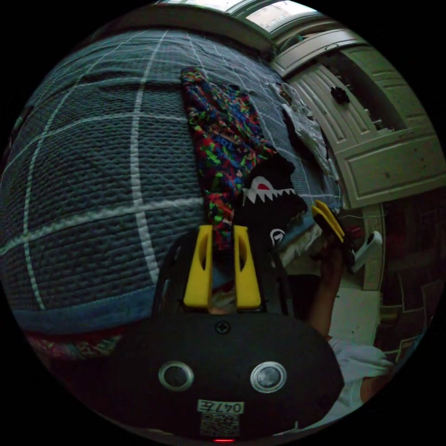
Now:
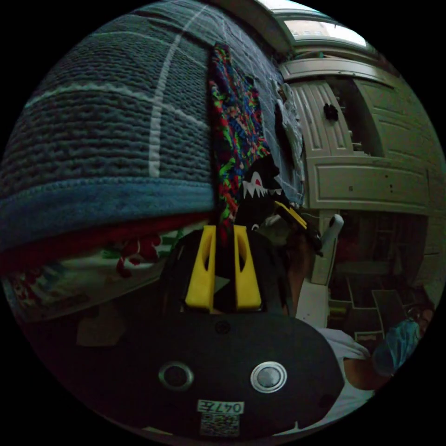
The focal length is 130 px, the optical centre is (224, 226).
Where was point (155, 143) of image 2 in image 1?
[149, 254]
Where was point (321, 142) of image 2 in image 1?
[343, 132]
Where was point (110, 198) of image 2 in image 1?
[132, 307]
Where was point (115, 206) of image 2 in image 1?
[137, 311]
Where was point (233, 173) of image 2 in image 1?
moved
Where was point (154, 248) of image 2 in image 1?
hidden
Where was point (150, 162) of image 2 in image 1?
[150, 273]
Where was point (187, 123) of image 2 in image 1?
[175, 211]
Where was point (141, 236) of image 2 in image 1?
hidden
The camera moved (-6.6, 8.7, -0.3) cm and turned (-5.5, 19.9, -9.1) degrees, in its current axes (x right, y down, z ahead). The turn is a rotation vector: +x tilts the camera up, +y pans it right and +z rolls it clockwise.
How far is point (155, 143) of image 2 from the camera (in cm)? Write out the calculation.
Match in image 1: (149, 254)
Lens distortion: too large to triangulate
Depth by eye ≈ 10.5 cm
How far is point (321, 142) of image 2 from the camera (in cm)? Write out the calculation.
Match in image 1: (343, 132)
Lens distortion: too large to triangulate
Depth by eye ≈ 90.5 cm
